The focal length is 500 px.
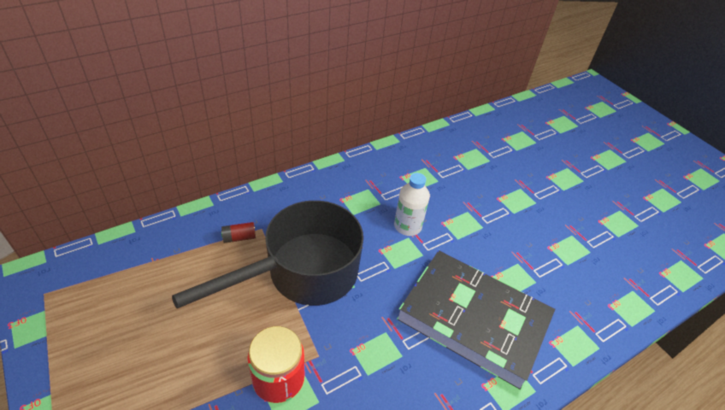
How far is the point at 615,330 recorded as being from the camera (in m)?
0.89

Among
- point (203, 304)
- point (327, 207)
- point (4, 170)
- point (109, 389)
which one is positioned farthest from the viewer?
point (4, 170)

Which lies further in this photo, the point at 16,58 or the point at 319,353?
the point at 16,58

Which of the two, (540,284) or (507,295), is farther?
(540,284)

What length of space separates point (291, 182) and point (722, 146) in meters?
1.10

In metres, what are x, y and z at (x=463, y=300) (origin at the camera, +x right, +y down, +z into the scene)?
(0.177, 0.167, 0.866)

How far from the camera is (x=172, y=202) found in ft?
4.20

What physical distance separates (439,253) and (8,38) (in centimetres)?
84.5

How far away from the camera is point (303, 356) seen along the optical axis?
721mm

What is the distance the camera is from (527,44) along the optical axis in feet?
5.33

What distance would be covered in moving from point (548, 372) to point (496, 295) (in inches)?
5.83

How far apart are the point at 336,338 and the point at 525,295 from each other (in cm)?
34.3

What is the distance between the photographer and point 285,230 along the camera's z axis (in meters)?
0.93

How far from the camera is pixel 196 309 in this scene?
0.85 metres

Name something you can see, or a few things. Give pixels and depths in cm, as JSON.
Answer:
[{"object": "bottle", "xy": [412, 206], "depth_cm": 94.1}, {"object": "pot", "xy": [303, 250], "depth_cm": 95.0}, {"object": "battery", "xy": [238, 232], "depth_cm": 93.7}, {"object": "book", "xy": [478, 318], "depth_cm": 84.3}]

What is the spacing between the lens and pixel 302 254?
3.094 feet

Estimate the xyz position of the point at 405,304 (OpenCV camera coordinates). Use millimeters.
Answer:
(74, 171, 851)

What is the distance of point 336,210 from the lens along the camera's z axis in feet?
3.03
